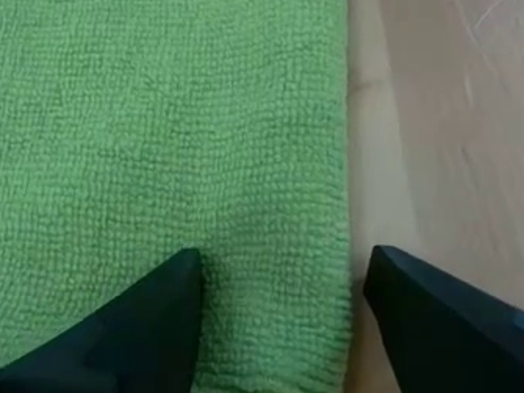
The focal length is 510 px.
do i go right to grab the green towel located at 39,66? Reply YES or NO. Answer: NO
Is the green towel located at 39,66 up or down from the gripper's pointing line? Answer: up
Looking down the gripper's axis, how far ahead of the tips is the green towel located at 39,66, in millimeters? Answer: 34
